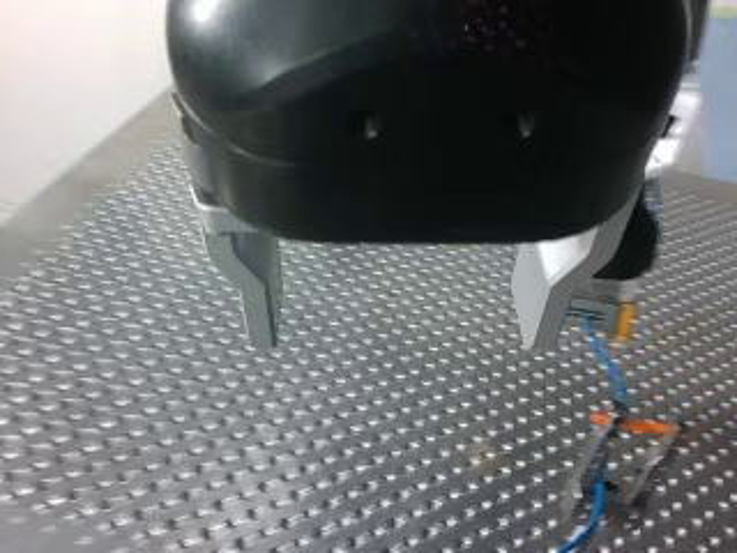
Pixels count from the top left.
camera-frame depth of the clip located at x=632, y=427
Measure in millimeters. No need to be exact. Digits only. 272
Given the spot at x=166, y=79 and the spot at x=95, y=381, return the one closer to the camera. spot at x=95, y=381
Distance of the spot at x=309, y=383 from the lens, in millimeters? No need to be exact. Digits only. 489
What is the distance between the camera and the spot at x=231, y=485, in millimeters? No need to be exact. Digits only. 413
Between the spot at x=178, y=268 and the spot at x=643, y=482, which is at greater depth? spot at x=178, y=268
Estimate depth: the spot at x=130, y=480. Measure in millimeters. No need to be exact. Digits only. 407
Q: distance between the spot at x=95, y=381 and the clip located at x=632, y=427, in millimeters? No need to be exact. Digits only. 343
